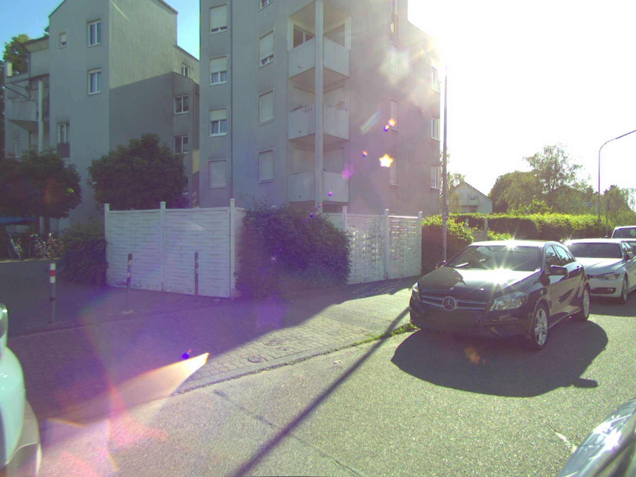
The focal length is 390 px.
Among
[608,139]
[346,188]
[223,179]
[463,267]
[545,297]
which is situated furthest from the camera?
[608,139]

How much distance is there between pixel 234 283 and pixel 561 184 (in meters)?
56.5

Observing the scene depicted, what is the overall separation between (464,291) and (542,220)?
62.8 feet

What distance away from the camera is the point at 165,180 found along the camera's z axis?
49.3 feet

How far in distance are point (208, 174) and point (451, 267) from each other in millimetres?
17206

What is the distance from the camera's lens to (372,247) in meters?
11.3

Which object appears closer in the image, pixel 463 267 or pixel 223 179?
pixel 463 267

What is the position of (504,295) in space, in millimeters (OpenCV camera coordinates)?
(2478, 737, 5490)

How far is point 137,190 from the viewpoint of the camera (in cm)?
1503

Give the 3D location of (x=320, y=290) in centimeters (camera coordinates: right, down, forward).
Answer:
(4, 117, 930)

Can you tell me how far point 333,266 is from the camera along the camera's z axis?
31.3 ft

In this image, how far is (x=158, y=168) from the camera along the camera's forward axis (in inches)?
583

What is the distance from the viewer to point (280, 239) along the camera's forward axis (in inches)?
327

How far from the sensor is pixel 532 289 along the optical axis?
5328 millimetres

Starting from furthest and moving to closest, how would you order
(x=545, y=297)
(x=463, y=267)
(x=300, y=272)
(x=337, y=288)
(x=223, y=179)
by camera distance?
(x=223, y=179)
(x=337, y=288)
(x=300, y=272)
(x=463, y=267)
(x=545, y=297)

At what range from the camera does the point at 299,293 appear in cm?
890

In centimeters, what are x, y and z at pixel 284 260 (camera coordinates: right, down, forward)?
(-74, 45, 840)

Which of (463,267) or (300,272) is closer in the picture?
(463,267)

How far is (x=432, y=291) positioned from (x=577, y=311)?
342 cm

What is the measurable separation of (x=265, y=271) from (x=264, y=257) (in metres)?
0.31

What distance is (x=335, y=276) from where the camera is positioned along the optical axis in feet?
31.8

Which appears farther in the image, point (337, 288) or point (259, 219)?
point (337, 288)

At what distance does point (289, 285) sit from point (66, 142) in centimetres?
2091
